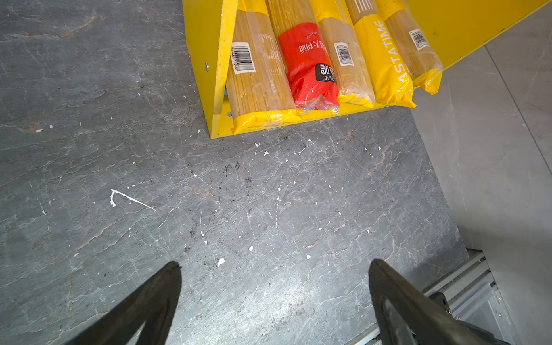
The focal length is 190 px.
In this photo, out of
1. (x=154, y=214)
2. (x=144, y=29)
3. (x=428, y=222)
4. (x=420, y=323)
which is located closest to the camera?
(x=420, y=323)

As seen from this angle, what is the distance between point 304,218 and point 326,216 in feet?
0.164

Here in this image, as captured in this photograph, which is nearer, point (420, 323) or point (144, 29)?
point (420, 323)

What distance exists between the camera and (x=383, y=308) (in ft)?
0.278

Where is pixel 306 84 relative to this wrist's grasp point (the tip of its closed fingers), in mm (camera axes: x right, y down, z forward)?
(38, -141, 142)

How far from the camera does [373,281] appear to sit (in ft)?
0.305

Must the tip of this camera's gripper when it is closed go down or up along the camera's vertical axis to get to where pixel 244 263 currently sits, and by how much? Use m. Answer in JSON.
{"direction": "down", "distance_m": 0.107}

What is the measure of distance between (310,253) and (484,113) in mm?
561

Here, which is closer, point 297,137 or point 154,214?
point 154,214

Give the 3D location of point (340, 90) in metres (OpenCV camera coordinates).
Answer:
(0.092, -0.096, 0.274)

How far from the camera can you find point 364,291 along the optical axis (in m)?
0.389

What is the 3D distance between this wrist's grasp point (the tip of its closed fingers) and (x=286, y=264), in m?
0.283

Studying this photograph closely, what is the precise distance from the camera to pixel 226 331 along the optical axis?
0.294 m

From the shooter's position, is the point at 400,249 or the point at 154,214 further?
the point at 400,249

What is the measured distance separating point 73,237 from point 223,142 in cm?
24.4

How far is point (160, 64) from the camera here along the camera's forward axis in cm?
36.7

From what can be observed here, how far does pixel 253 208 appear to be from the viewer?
0.356 m

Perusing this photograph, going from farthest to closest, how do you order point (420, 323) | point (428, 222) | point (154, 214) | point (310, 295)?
point (428, 222)
point (310, 295)
point (154, 214)
point (420, 323)

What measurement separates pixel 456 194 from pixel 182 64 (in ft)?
2.595

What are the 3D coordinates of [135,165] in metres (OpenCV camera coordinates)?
(-0.224, 0.003, 0.310)

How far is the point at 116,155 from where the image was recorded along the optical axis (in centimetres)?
30.4

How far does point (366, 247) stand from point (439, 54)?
1.420ft

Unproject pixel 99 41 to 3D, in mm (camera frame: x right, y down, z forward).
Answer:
(-311, -201, 341)

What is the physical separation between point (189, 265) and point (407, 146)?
59.9 cm

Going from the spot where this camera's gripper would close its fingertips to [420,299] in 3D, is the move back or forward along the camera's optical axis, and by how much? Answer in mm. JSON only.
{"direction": "back", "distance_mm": 26}

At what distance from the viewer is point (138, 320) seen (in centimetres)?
6.8

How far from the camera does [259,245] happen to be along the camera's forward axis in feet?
1.122
